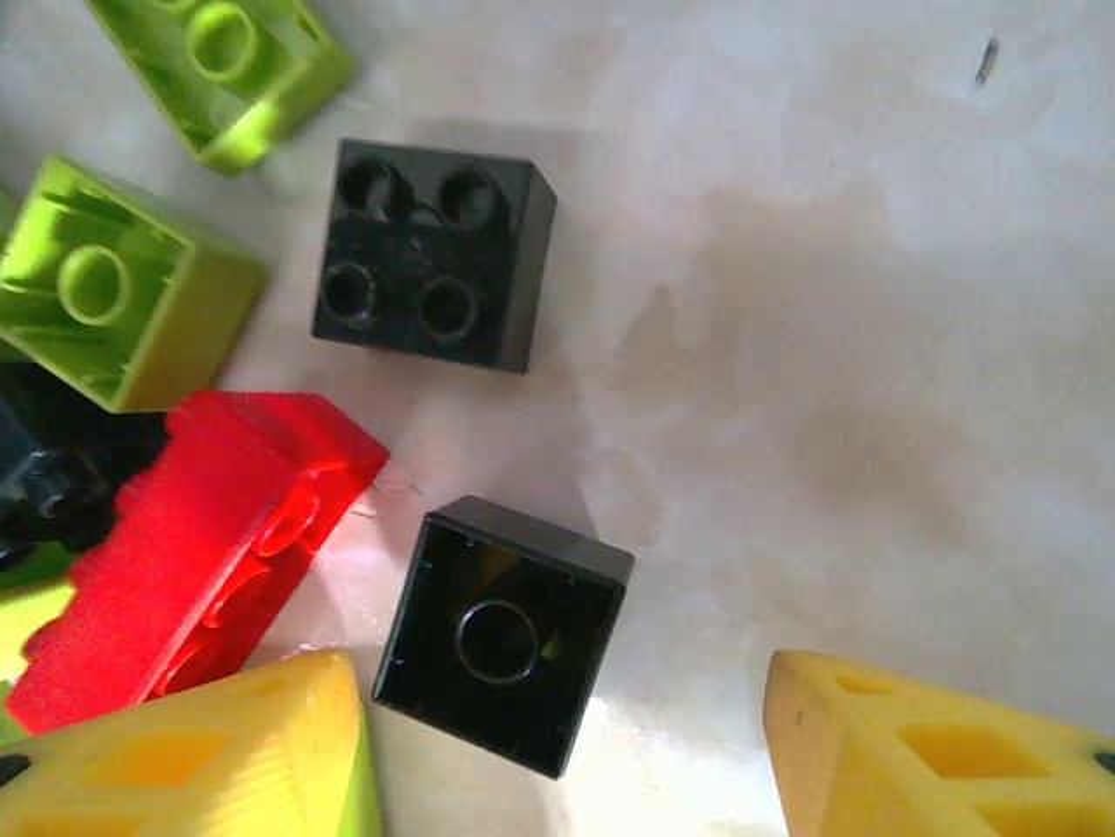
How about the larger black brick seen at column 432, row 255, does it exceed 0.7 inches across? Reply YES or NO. YES
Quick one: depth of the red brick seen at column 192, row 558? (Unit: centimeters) 10.1 centimeters
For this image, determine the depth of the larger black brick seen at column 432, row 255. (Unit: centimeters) 10.4 centimeters
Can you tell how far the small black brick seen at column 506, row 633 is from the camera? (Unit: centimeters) 10.9 centimeters
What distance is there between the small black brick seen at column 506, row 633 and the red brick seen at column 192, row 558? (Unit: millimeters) 49 millimeters
